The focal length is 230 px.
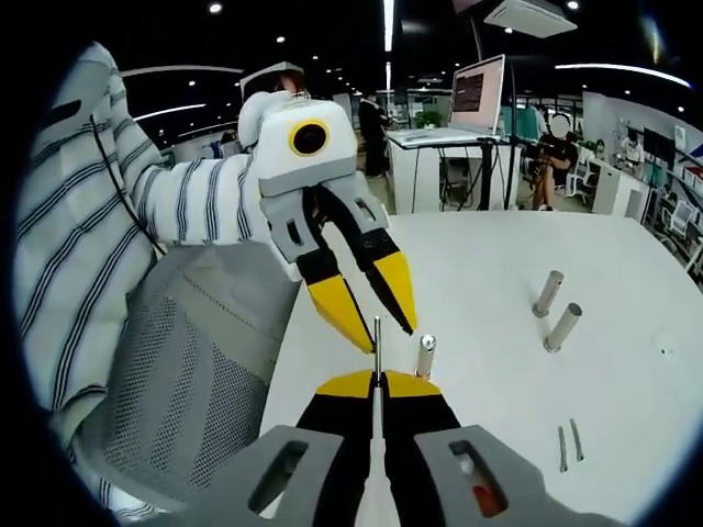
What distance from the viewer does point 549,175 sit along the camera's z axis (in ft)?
4.59

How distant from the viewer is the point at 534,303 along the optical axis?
0.26 meters

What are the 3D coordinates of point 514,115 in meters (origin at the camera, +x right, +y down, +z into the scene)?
(1.053, -1.095, 1.134)

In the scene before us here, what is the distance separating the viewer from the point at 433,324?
26.6 cm

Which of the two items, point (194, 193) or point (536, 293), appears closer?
point (194, 193)

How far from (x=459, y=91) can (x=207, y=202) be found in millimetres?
810

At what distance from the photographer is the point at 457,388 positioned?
0.20 metres

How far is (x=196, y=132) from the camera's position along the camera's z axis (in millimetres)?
3038

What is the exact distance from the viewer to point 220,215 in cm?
21.7

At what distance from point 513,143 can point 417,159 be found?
2.596 ft

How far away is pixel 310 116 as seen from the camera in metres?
0.12

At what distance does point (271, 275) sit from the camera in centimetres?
34.0

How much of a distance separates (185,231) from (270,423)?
0.24m

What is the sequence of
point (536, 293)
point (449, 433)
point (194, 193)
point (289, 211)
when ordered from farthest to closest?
point (536, 293)
point (194, 193)
point (289, 211)
point (449, 433)

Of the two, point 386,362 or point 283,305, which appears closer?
point 386,362

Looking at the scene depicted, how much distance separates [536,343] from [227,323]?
1.285 feet

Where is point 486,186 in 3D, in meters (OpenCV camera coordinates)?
(0.419, -0.293, 0.706)
